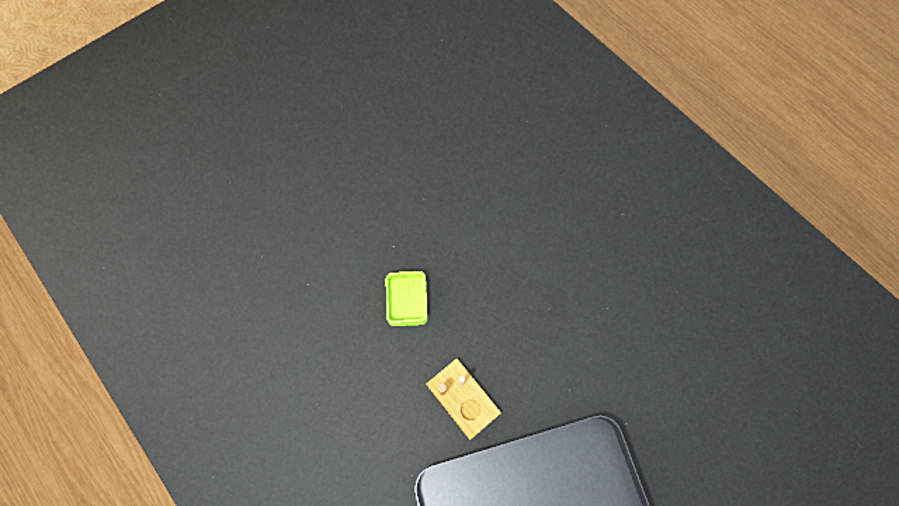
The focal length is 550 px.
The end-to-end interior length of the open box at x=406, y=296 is 6.3 centimeters.
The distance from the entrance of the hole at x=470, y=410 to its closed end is 0.9 centimeters.
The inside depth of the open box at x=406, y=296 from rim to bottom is 1.9 centimeters.
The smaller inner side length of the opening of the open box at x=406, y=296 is 4.8 centimeters.
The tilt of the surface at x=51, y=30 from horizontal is 90 degrees.
